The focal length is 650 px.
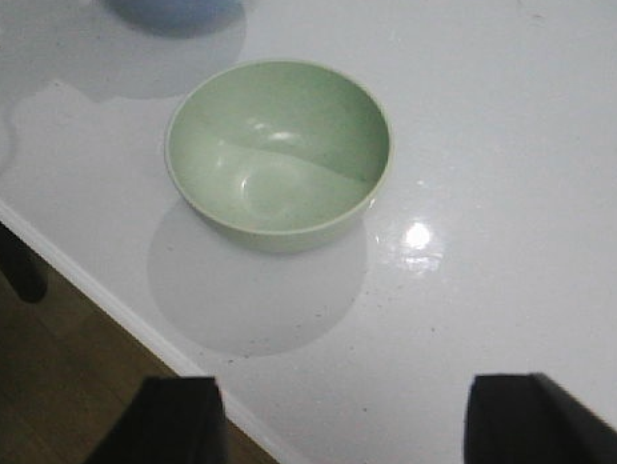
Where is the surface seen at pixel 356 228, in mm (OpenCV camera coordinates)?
(31, -2, 425)

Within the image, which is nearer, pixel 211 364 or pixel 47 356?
pixel 211 364

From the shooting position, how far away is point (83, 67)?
50.1 cm

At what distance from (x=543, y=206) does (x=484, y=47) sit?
155 millimetres

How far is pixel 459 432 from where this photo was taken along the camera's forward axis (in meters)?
0.354

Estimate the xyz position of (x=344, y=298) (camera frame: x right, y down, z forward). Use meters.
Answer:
(0.022, 0.040, 0.397)

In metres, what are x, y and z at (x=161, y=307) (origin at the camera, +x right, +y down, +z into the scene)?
(-0.087, 0.045, 0.392)

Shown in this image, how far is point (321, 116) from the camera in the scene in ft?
1.421

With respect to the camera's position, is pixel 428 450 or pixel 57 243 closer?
pixel 428 450

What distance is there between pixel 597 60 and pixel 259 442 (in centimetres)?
39.1

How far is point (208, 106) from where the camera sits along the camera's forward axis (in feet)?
1.361

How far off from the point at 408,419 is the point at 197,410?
28.0 cm

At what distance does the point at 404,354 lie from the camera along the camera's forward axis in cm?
37.8

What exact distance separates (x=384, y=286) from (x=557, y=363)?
0.110m

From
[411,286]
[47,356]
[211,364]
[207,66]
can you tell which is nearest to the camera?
[211,364]

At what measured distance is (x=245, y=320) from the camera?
38.8 cm

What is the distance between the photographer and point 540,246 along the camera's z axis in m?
0.420

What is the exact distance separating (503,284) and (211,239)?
0.186m

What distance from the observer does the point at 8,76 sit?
1.616 ft

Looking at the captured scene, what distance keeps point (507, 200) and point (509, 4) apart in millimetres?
205

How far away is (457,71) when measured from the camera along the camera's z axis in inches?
19.97

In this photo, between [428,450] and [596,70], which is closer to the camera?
[428,450]

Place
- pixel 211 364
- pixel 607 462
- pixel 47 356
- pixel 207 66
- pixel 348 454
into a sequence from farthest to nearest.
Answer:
pixel 47 356 > pixel 207 66 > pixel 211 364 > pixel 348 454 > pixel 607 462
